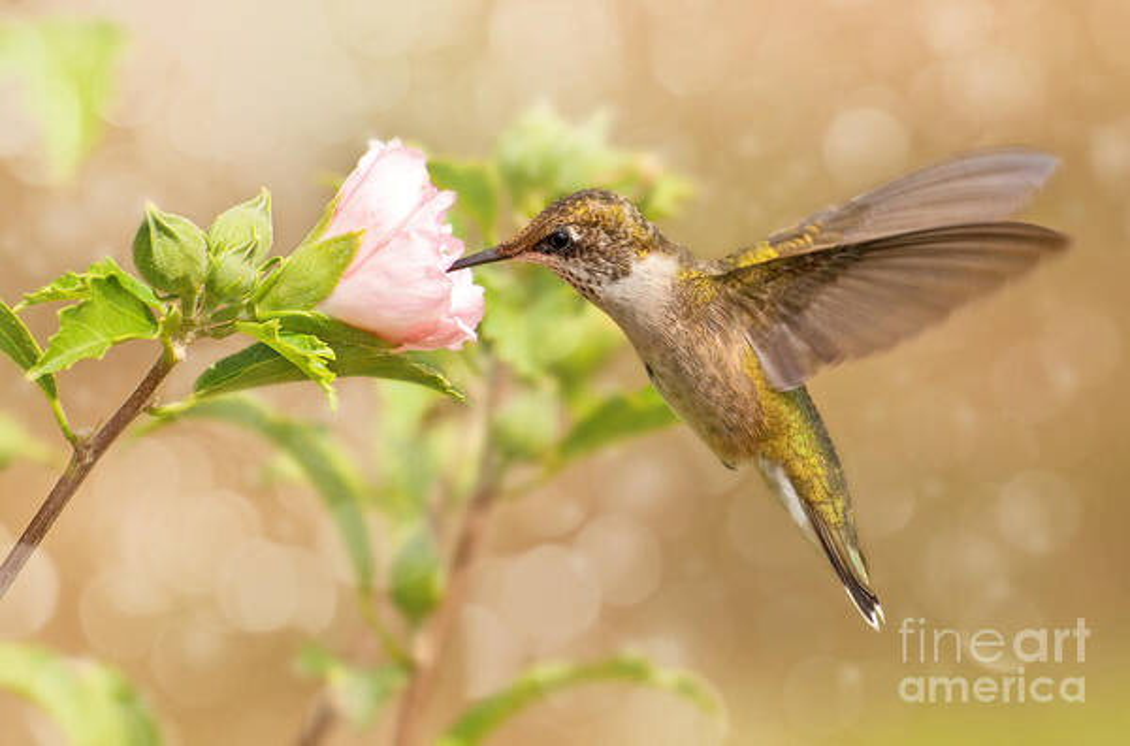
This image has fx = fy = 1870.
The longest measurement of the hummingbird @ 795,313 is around 10cm.
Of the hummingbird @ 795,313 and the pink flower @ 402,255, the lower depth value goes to the pink flower.
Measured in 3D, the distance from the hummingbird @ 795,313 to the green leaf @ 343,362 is 9cm.
